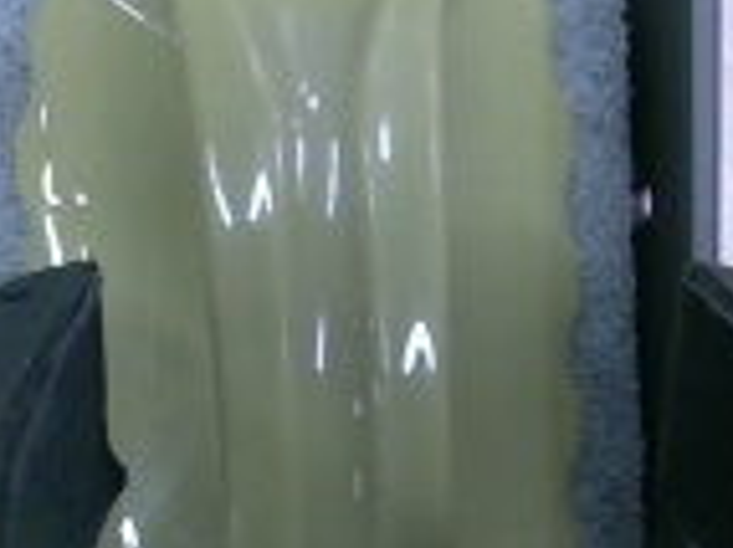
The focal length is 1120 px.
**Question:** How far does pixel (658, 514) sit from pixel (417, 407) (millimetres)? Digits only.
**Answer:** 48

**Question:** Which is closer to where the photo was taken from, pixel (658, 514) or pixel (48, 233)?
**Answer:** pixel (48, 233)

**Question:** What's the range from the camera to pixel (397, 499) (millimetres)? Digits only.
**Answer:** 92

